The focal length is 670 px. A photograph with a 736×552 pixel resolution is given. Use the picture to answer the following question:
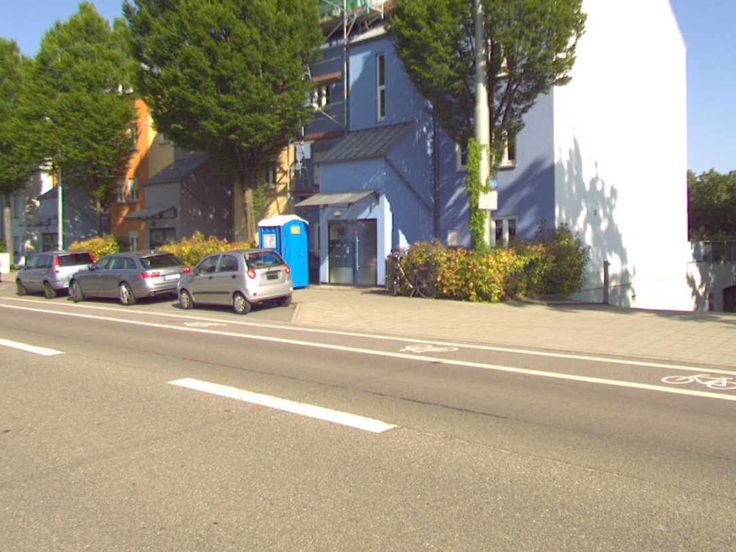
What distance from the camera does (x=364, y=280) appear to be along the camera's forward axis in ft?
74.0

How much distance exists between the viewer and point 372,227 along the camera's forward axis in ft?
76.3

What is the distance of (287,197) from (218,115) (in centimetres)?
593

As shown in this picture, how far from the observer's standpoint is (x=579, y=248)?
1875 centimetres

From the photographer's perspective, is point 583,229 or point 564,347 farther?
point 583,229

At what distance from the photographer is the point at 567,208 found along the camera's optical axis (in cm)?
1948

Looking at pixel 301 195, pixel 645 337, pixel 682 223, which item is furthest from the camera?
pixel 682 223

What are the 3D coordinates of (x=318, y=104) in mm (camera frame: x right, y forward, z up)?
(-1901, 25941, 6499)

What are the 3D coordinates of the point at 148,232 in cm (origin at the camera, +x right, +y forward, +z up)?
(-951, 2949, 186)

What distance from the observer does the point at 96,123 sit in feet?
96.5

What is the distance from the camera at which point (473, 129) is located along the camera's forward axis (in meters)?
17.5

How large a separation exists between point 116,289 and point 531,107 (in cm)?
1263

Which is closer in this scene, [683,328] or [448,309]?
[683,328]

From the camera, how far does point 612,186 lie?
71.7ft

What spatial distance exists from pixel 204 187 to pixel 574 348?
21.3m

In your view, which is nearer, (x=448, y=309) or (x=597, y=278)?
(x=448, y=309)

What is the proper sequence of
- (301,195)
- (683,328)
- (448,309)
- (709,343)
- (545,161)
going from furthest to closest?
(301,195) → (545,161) → (448,309) → (683,328) → (709,343)

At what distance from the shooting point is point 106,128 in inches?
1177

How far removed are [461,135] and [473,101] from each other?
38.0 inches

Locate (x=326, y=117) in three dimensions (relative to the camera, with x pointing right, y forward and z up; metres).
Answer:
(-1.54, 24.93, 5.79)

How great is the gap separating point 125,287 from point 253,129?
649 centimetres

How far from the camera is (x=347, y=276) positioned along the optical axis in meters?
22.6

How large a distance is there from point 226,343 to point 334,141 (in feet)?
49.2
